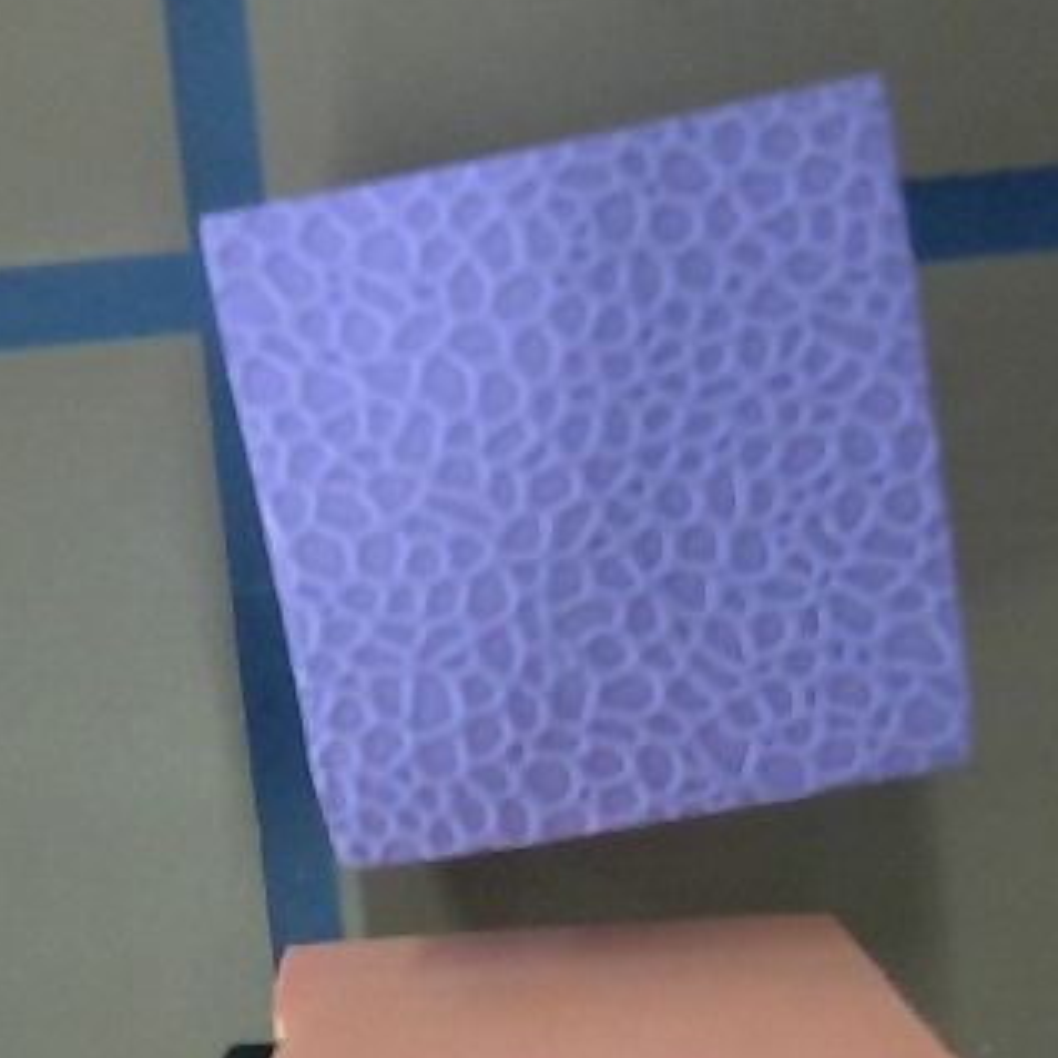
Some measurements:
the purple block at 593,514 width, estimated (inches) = 2.3
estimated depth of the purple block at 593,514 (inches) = 5.4
